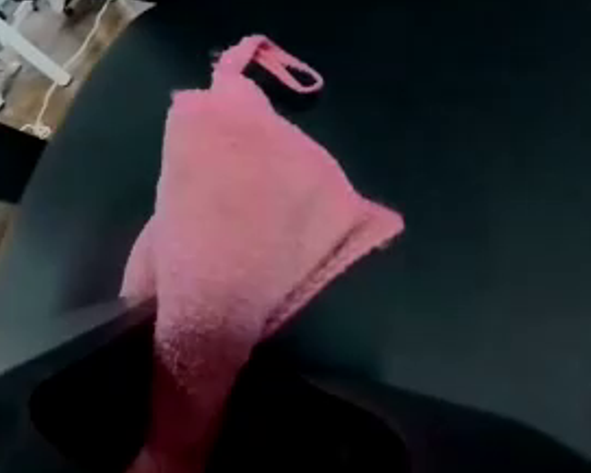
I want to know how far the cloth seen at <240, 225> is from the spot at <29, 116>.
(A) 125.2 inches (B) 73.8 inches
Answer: B
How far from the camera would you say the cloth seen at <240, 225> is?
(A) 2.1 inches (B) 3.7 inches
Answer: B
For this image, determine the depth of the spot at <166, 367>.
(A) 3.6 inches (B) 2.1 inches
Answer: A
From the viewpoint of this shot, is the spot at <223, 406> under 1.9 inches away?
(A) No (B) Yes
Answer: A
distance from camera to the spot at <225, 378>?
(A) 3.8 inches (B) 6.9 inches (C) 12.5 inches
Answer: A
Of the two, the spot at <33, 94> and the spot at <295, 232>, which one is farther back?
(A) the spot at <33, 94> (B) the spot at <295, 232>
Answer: A
